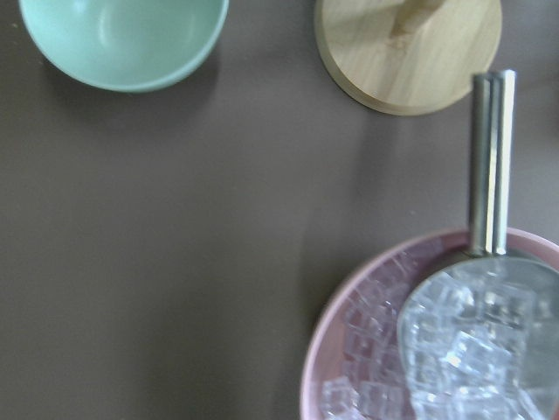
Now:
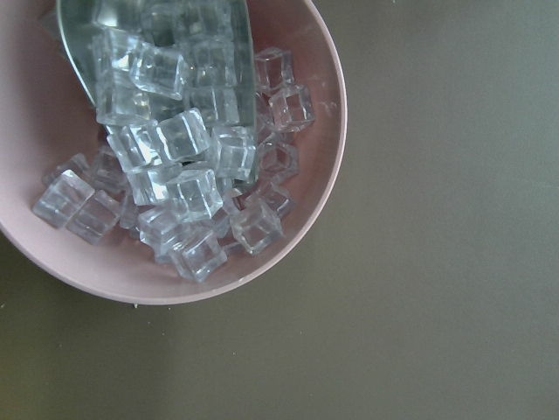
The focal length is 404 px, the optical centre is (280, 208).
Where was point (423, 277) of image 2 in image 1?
out of view
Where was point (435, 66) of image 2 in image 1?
out of view
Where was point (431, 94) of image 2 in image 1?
out of view
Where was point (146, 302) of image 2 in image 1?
out of view
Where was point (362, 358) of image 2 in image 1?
out of view
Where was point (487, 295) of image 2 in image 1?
out of view
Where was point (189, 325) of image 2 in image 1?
out of view
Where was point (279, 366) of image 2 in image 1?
out of view
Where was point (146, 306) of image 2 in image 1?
out of view
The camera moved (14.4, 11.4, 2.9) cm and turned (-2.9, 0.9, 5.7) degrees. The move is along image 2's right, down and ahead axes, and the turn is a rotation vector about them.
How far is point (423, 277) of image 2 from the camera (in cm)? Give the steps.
Match in image 1: out of view, so can't triangulate
Estimated depth ≈ 32.3 cm
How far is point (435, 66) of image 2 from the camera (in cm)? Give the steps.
Match in image 1: out of view, so can't triangulate
Estimated depth ≈ 31.5 cm
